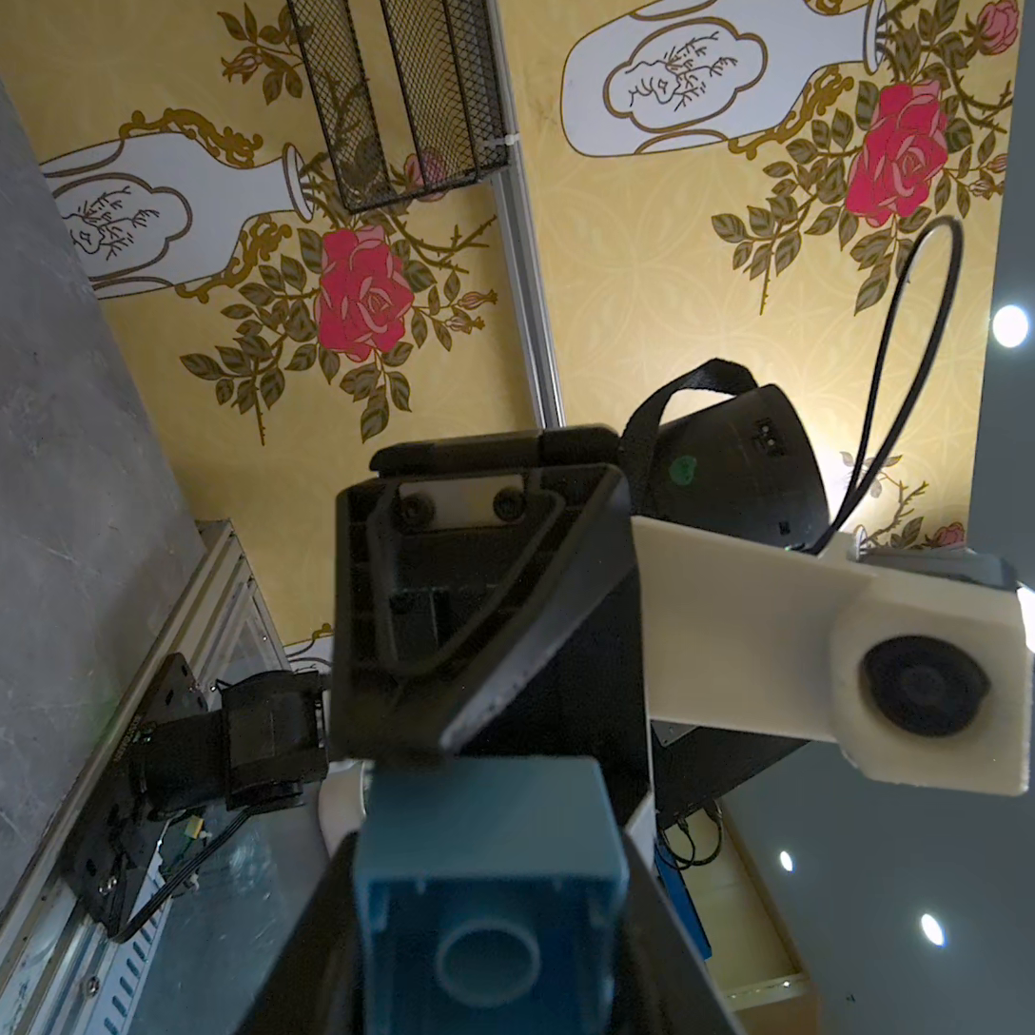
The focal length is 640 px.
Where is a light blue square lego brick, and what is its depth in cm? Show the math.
Position in the image: (490, 860)
Opposite edges: (360, 924), (618, 913)
Size in the image = √((618 − 360)² + (924 − 913)²) = 258 px
True size ≈ 2.9 cm
Distance = focal length × true size / size in the image = 640 × 2.9 / 258 = 7.2 cm
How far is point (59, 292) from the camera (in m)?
0.523
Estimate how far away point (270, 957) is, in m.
0.630
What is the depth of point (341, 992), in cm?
6.8
